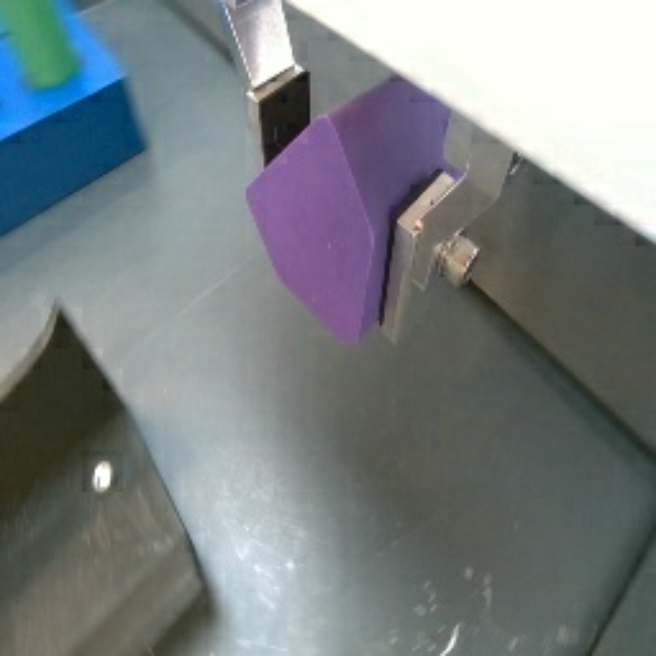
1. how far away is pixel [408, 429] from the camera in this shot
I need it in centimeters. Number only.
22.6
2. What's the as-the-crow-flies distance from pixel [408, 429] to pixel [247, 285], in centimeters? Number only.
13.0
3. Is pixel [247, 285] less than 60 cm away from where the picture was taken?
yes
